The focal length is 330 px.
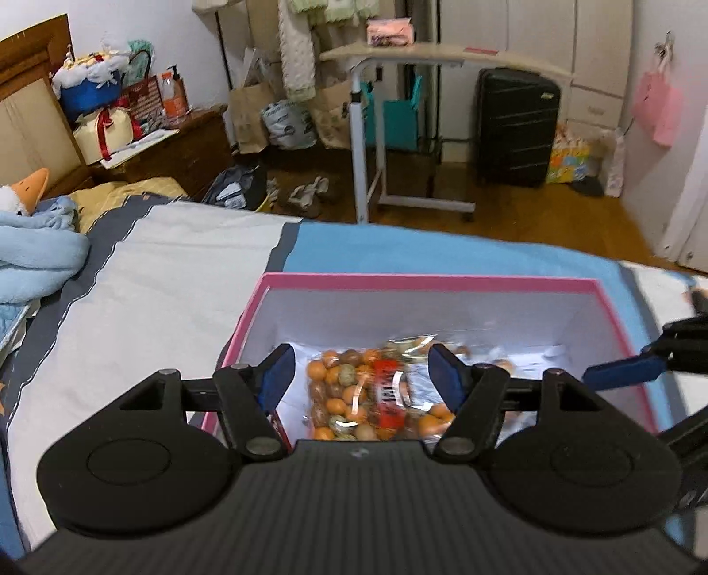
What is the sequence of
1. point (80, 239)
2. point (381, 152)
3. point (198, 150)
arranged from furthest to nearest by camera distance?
point (381, 152) > point (198, 150) > point (80, 239)

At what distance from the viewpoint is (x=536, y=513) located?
0.120ft

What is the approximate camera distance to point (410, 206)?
131.0 centimetres

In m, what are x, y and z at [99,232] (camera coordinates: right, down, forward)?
(-0.536, -0.083, 0.526)

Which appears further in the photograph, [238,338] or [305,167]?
[305,167]

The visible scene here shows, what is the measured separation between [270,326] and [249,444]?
8.52 inches

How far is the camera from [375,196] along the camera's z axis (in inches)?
46.10

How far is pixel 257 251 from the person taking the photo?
1.535 feet

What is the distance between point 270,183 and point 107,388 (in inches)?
47.90

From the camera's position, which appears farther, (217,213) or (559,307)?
(217,213)

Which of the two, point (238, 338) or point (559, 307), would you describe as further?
point (559, 307)

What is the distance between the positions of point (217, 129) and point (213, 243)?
0.678 m

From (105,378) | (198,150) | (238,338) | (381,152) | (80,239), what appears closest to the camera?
(238,338)

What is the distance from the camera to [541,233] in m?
1.145

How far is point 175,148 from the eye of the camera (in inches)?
31.38

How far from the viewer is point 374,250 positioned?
446 millimetres

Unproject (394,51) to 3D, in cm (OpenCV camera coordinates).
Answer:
(8.4, -51.7, 64.4)

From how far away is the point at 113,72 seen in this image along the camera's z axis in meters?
0.620

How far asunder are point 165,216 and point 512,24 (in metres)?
1.538

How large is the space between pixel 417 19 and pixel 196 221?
5.115ft

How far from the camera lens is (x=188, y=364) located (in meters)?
0.326

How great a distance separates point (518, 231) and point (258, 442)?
1.286m

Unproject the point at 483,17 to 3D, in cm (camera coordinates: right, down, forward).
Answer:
(54.8, -112.4, 104.6)
